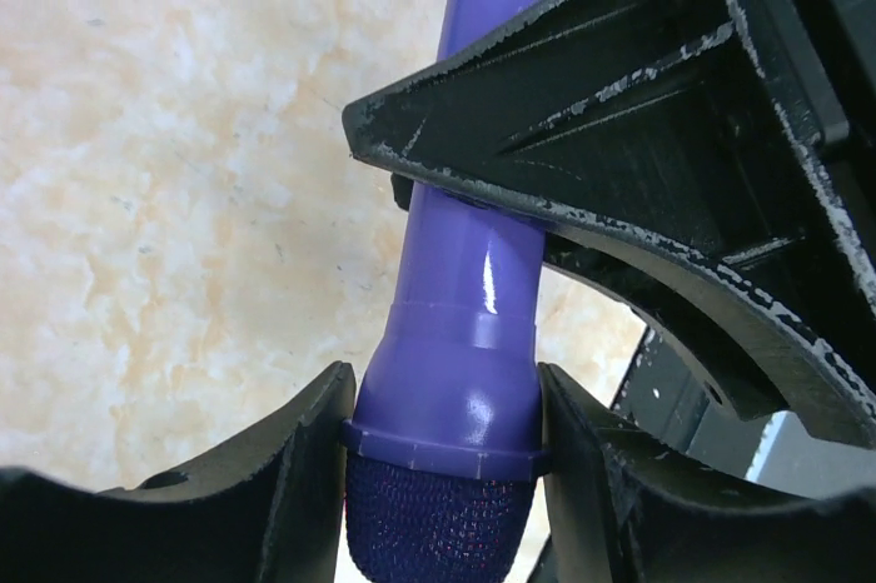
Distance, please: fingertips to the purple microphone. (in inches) 1.5 inches.
